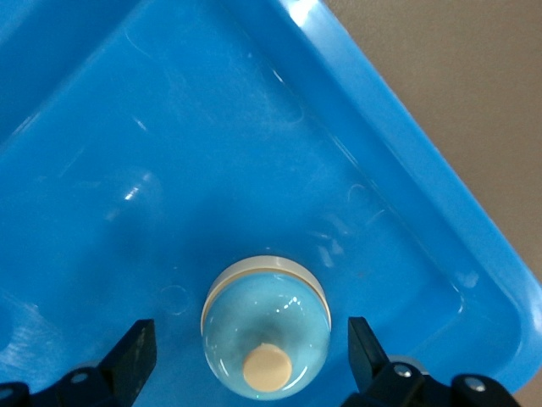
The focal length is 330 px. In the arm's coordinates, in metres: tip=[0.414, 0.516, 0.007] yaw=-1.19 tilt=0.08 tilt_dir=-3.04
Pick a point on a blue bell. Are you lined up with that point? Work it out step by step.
Blue bell: at (266, 318)
Going straight down, the gripper lands at: (251, 324)
Gap right in the picture ≈ 0.009 m
Gap up in the picture ≈ 0.017 m
Picture right, in the arm's axes = (cos(yaw), sin(yaw)) = (cos(-1.19), sin(-1.19)) = (0.372, -0.928)
Picture up, in the arm's axes = (-sin(yaw), cos(yaw)) = (0.928, 0.372)
Move = gap right × picture right + gap up × picture up = 0.009 × (0.372, -0.928) + 0.017 × (0.928, 0.372) = (0.019, -0.002) m
Target = tip + move = (0.414, 0.516) + (0.019, -0.002) = (0.433, 0.514) m
Distance to move = √(0.019² + (-0.002)²) = 0.019 m
Lined up (within 0.02 m)? 0.019 < 0.02, so yes
